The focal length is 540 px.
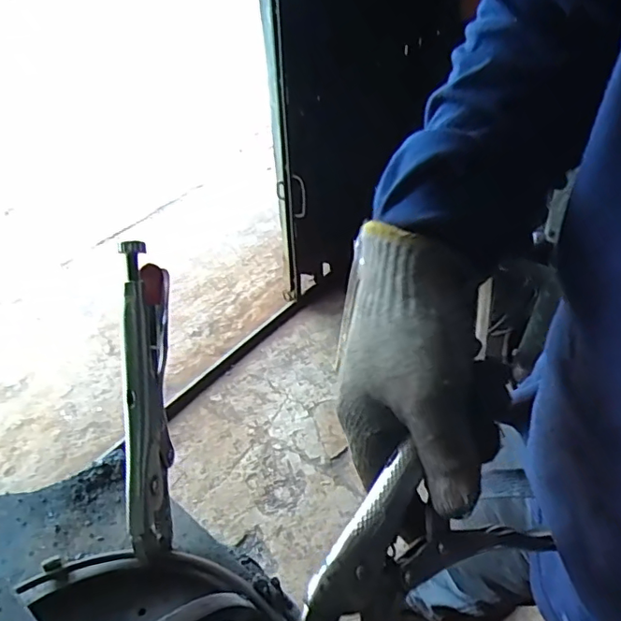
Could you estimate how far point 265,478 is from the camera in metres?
1.326

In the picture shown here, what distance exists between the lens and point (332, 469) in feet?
4.365

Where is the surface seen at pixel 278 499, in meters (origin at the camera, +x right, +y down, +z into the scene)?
(-0.078, 0.455, 1.288)

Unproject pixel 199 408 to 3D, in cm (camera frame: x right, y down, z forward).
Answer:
(-30.9, 27.3, 149.5)

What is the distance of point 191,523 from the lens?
0.350 m

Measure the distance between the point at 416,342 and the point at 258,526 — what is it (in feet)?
3.634

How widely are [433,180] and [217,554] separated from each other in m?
0.257

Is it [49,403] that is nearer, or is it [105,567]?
[105,567]

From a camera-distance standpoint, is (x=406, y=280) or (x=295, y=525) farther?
(x=295, y=525)

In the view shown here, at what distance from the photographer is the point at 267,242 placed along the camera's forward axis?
2.170 m

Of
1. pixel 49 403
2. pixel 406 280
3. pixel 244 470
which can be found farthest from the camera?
pixel 49 403

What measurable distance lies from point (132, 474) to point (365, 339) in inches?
5.99

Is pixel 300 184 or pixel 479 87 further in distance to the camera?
pixel 300 184

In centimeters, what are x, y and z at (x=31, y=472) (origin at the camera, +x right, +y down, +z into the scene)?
(-74.6, 43.3, 143.2)

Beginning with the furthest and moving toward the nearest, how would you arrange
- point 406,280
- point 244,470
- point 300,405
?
point 300,405 > point 244,470 > point 406,280

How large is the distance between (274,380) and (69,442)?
1.936 ft

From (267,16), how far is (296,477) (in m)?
1.104

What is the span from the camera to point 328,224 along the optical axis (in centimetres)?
164.5

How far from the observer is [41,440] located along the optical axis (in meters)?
1.517

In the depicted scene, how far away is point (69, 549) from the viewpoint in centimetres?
34.6

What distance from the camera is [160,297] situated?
32.8 centimetres

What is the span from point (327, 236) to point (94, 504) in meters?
1.383

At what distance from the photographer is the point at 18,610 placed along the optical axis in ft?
0.765
